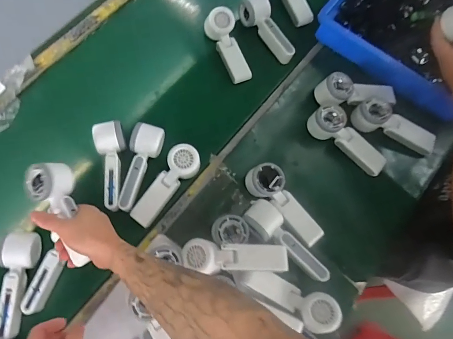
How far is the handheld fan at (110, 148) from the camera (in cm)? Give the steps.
Edges: (101, 122), (117, 210)
Real span ≈ 16.6 cm
Apparent span = √((117 - 101)² + (210 - 122)²) = 89 px
Focal length ≈ 340 px
Distance = focal length × real span / apparent span = 340 × 16.6 / 89 = 63.4 cm
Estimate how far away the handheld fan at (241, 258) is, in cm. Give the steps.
Edges: (181, 254), (288, 263)
Real span ≈ 17.3 cm
Apparent span = √((288 - 181)² + (263 - 254)²) = 107 px
Distance = focal length × real span / apparent span = 340 × 17.3 / 107 = 55.0 cm
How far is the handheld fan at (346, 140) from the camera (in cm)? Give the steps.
Edges: (313, 113), (386, 163)
Real span ≈ 17.6 cm
Apparent span = √((386 - 313)² + (163 - 113)²) = 88 px
Distance = focal length × real span / apparent span = 340 × 17.6 / 88 = 68.0 cm
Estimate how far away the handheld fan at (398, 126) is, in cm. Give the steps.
Edges: (353, 110), (435, 141)
Real span ≈ 17.7 cm
Apparent span = √((435 - 353)² + (141 - 110)²) = 88 px
Distance = focal length × real span / apparent span = 340 × 17.7 / 88 = 68.4 cm
